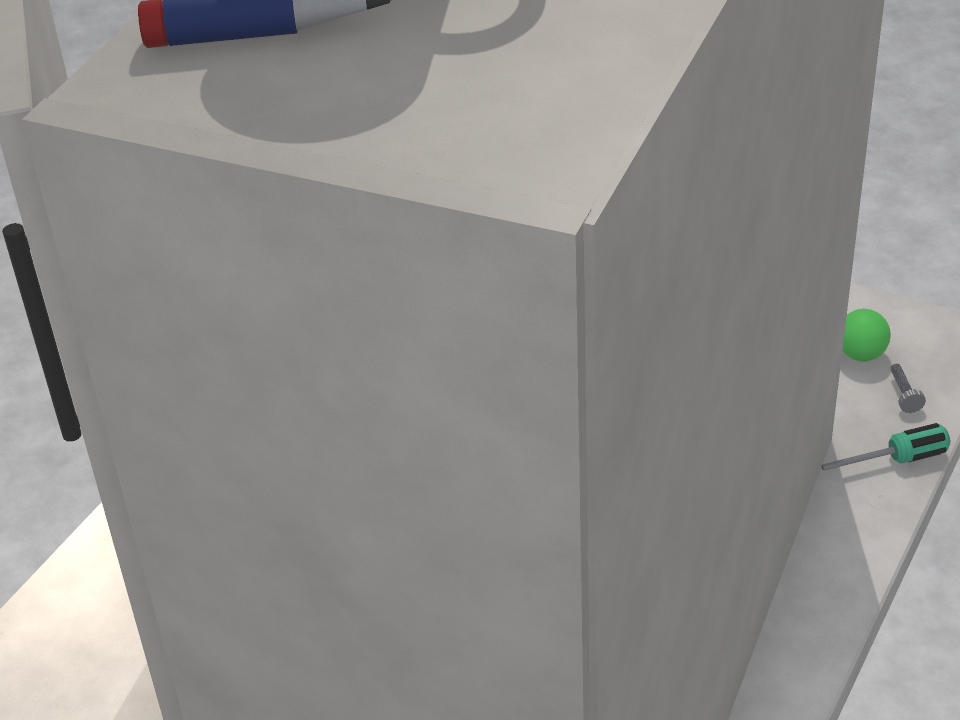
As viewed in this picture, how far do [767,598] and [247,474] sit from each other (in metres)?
0.522

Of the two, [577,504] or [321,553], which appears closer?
[577,504]

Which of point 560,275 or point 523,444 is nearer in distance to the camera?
point 560,275

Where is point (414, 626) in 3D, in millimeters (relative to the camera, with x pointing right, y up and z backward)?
(-27, -109, -698)

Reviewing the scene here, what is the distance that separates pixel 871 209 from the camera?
2.824m

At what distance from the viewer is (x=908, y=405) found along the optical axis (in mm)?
1250

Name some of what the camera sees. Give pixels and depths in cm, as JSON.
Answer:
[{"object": "marker", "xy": [236, 18], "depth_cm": 61.8}, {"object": "screwdriver", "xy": [906, 446], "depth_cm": 120.3}]

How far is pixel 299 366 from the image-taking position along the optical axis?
622mm

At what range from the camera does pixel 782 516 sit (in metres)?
1.085

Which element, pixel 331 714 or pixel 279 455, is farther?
pixel 331 714

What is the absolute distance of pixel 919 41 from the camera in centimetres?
320.7

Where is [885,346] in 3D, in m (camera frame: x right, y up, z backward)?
(0.304, 0.010, -1.282)

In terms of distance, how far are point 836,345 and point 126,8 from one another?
8.499ft

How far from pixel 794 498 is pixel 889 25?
2.328 metres

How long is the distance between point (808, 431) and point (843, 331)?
91 millimetres

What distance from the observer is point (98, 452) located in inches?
28.00

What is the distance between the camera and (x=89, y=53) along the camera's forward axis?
332.5cm

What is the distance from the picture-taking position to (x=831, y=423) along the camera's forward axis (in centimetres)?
121.5
